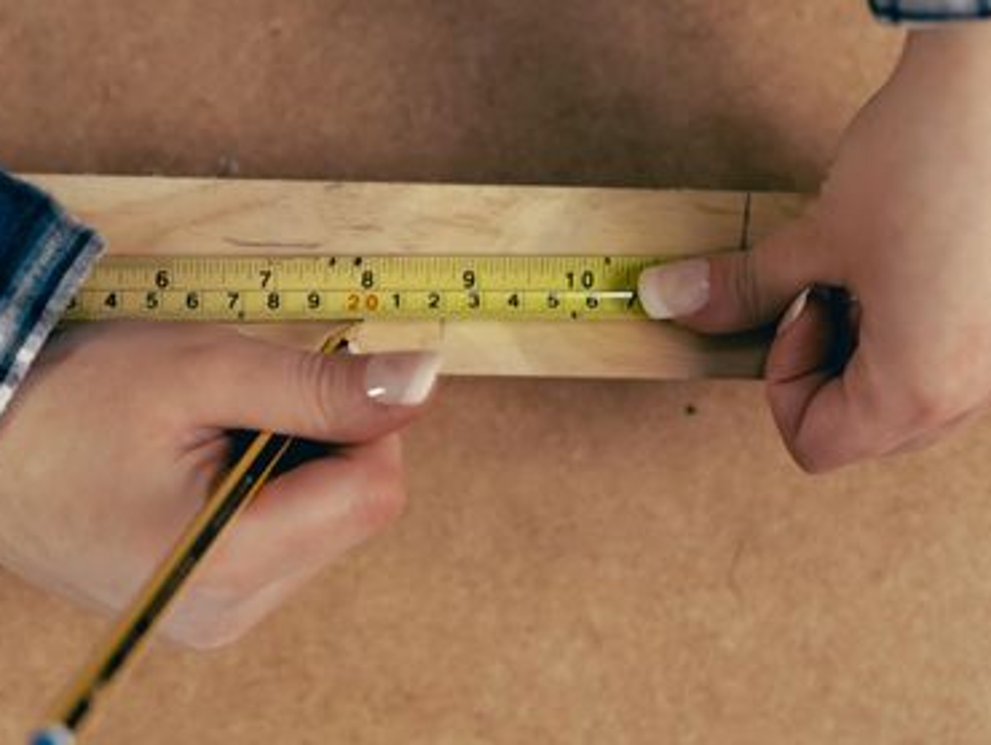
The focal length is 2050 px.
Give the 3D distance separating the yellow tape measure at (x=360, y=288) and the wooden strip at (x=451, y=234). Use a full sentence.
A string stretched from the yellow tape measure at (x=360, y=288) to the wooden strip at (x=451, y=234) would measure 2.7 cm.
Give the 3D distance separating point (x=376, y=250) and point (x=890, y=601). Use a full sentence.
A string stretched from point (x=376, y=250) to point (x=890, y=601) would measure 16.1 cm.
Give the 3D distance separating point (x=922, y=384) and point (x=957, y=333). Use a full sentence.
A string stretched from point (x=922, y=384) to point (x=957, y=333) would measure 1.4 cm.
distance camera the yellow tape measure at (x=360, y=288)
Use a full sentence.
From the lens, the yellow tape measure at (x=360, y=288) is about 50.5 cm away.
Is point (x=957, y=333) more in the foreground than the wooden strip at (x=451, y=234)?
yes
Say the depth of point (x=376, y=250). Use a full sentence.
Point (x=376, y=250) appears at a camera distance of 50.8 cm.
